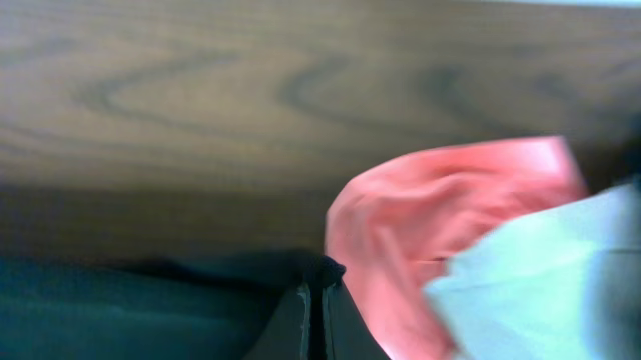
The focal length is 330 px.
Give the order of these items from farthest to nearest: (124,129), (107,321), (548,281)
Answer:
(124,129)
(107,321)
(548,281)

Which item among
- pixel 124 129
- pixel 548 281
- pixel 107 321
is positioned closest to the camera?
pixel 548 281

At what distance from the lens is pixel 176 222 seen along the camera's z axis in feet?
0.625

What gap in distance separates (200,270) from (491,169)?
17.2cm

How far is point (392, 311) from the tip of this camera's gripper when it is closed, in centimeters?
7.4

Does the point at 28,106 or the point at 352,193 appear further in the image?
the point at 28,106

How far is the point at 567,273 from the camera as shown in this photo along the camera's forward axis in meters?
0.135

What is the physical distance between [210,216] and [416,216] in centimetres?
11.7

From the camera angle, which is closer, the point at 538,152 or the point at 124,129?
the point at 538,152

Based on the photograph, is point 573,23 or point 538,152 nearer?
point 538,152

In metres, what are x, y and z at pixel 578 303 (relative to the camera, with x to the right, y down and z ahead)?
(0.105, 0.050, 0.129)

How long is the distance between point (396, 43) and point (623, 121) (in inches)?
5.84

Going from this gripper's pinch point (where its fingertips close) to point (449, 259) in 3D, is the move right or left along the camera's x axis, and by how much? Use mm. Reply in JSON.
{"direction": "right", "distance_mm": 63}

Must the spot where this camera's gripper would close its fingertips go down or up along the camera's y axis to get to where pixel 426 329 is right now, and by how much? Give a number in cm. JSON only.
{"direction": "down", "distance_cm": 3.4}

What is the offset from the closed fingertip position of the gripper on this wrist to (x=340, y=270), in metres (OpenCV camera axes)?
(0.012, 0.013, 0.075)

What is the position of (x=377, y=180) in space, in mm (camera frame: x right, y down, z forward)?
(32, 1, 177)

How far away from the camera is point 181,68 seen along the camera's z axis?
0.728ft

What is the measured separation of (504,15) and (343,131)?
14.4cm

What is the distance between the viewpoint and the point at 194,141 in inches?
8.09

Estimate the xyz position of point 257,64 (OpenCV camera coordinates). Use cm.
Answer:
(-4.0, -7.8, 22.1)

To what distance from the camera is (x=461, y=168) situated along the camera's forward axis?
0.182 m

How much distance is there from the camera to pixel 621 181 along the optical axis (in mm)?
187

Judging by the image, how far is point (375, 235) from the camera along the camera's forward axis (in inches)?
6.70

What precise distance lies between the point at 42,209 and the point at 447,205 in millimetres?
239

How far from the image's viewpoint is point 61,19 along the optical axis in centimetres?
23.8

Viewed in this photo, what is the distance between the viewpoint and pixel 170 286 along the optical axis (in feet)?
0.587

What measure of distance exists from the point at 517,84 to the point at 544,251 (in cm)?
11.8
